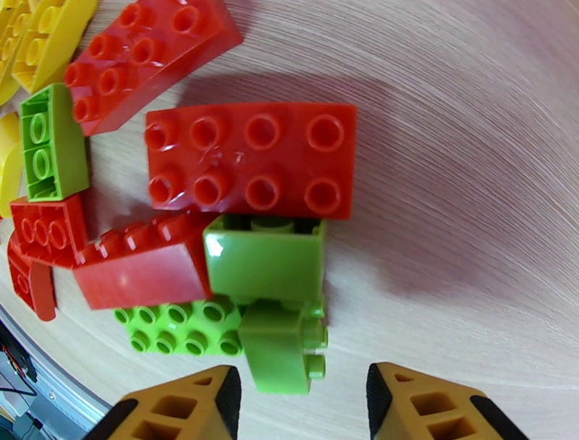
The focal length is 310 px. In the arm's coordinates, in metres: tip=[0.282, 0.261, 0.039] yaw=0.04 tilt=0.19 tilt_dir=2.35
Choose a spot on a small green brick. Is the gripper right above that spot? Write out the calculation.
Small green brick: pixel (279, 347)
Spot straight below the gripper: (305, 375)
Offset right in the picture ≈ -0.008 m
Offset up in the picture ≈ 0.012 m
Picture right, in the arm's axes = (cos(yaw), sin(yaw)) = (cos(0.04), sin(0.04)) = (0.999, 0.040)
Picture up, in the arm's axes = (-sin(yaw), cos(yaw)) = (-0.040, 0.999)
Move = offset right × picture right + offset up × picture up = -0.008 × (0.999, 0.040) + 0.012 × (-0.040, 0.999) = (-0.008, 0.012) m
Goal = tip + move = (0.282, 0.261) + (-0.008, 0.012) = (0.274, 0.273) m
Distance to move = √((-0.008)² + 0.012²) = 0.014 m
Lined up (within 0.02 m)? 0.014 < 0.02, so yes
